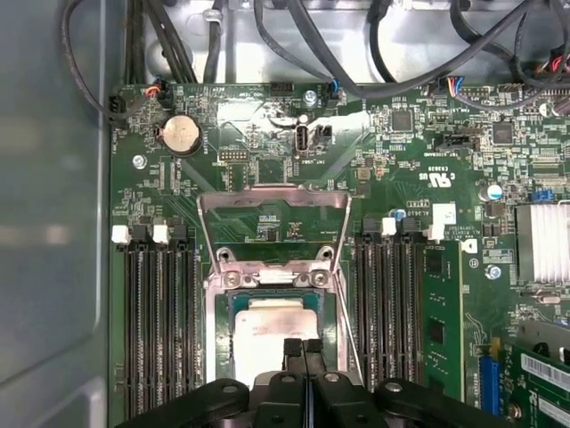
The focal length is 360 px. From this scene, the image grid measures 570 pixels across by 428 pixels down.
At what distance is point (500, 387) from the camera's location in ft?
0.585

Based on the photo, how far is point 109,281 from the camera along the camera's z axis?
0.189 m

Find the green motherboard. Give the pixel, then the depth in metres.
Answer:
[410,168], 0.197 metres

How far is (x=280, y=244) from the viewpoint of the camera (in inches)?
7.60

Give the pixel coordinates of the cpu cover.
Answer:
(268,195)

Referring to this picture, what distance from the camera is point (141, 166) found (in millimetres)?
193

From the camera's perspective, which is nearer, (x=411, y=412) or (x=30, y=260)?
(x=411, y=412)

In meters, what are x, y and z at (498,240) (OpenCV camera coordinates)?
(0.121, 0.012, 0.196)

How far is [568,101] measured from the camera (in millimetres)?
196

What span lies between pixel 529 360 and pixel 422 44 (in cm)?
18.3

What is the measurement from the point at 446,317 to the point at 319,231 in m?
0.076

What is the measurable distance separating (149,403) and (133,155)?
0.437 ft

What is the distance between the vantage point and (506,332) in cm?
19.3

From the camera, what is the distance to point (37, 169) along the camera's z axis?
0.138 m

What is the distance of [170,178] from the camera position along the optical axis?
0.194m

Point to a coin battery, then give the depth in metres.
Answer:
(180,133), 0.189 metres

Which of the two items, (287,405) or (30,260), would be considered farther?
(30,260)

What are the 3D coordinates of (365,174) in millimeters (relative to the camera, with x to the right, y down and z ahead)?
(45, -24, 194)

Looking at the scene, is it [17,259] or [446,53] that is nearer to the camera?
[17,259]

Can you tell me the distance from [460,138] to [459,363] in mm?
115
